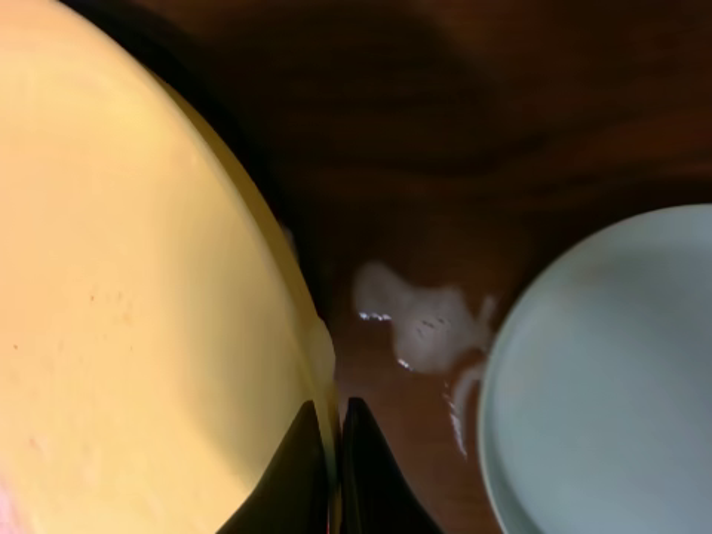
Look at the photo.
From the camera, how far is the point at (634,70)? 22.5 cm
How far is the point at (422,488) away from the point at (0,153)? 21.0 cm
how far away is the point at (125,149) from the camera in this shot 13.1 cm
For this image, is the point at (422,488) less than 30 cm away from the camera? yes
